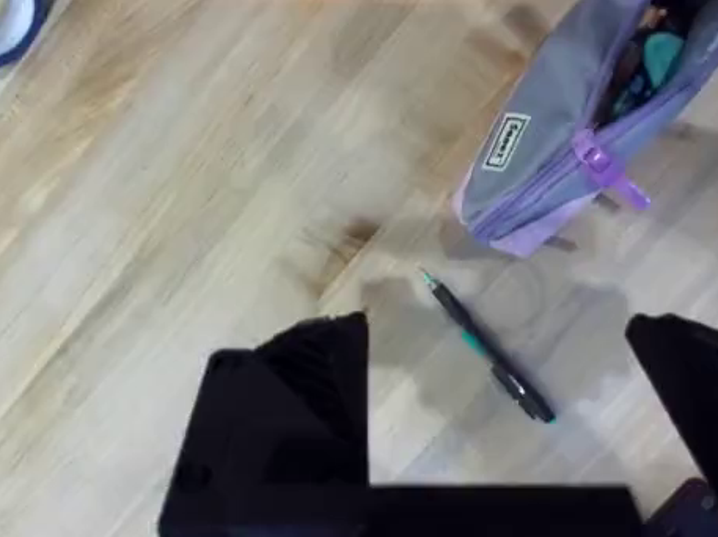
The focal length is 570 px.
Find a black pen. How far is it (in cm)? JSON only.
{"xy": [516, 382], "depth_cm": 41.6}
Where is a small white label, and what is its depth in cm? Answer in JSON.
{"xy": [516, 121], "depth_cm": 36.6}
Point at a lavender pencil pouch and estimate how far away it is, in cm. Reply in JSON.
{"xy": [627, 29], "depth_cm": 32.6}
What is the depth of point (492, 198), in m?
0.35
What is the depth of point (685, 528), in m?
0.40
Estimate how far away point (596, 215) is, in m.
0.42
